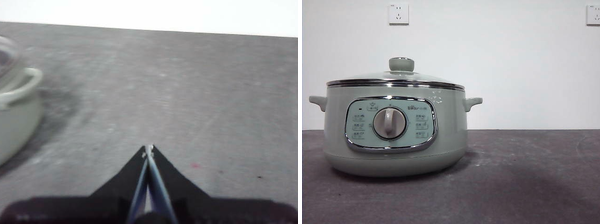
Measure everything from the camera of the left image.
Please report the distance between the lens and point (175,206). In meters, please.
~0.071 meters.
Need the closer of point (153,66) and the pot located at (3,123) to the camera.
The pot located at (3,123).
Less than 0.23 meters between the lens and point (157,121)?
Nope.
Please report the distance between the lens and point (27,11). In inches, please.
~32.8 inches.
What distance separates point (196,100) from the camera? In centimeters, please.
~47.1 centimeters.
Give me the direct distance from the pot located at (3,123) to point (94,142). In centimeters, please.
~13.3 centimeters.
